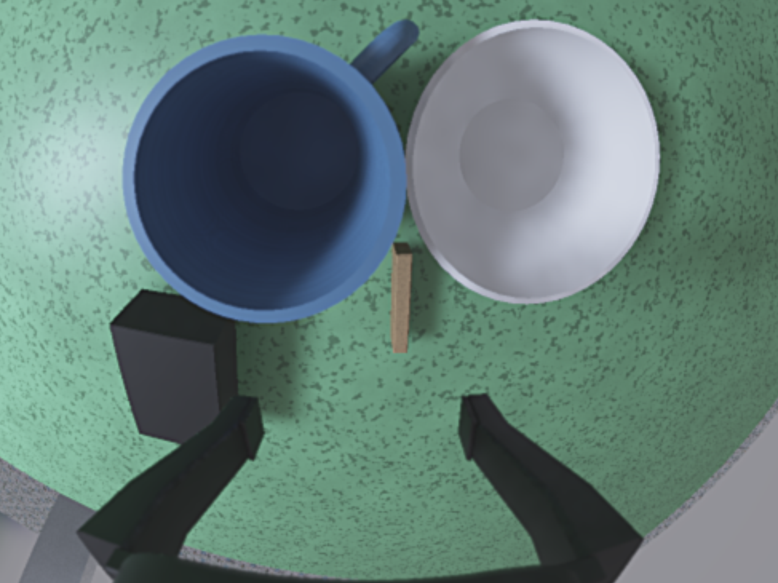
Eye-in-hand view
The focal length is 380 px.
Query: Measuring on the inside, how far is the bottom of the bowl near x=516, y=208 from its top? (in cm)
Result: 4.8
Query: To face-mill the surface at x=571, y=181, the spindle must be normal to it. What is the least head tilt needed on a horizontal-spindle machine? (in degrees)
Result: 43
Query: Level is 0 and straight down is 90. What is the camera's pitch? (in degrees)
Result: 62
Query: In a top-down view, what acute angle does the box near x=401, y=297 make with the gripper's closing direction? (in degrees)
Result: 89
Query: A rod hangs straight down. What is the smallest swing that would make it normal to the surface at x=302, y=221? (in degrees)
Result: 82
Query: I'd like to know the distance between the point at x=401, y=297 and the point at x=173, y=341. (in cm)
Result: 13.8
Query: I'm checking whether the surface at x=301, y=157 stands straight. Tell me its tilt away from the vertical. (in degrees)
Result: 90
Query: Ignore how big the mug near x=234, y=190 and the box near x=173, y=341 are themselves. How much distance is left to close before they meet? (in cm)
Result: 6.4
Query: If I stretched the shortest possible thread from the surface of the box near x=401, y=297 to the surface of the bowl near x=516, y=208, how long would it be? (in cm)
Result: 2.5
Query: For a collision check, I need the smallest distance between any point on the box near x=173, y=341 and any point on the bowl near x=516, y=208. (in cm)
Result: 12.9
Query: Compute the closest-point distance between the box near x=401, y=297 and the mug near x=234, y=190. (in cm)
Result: 3.6
